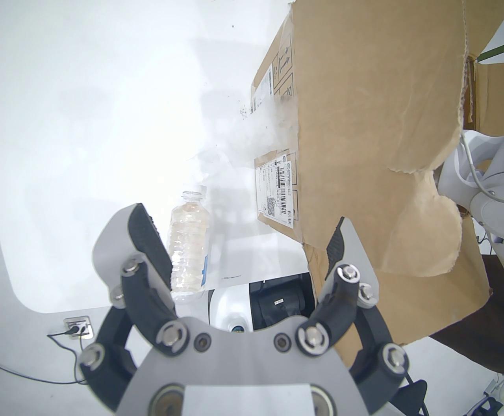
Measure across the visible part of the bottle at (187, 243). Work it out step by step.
Actual span ≈ 6.1 cm
Edges: (169, 243), (207, 245)
Span in the image = √((207 − 169)² + (245 − 243)²) = 38 px
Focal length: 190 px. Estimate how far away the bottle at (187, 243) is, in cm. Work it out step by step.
Depth = focal length × actual span ÷ span in the image = 190 × 6.1 ÷ 38 = 30.5 cm
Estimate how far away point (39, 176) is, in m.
0.259
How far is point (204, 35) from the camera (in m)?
0.287
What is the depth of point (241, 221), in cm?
34.7
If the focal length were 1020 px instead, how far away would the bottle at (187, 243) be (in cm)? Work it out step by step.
Depth = focal length × actual span ÷ span in the image = 1020 × 6.1 ÷ 38 = 163.7 cm
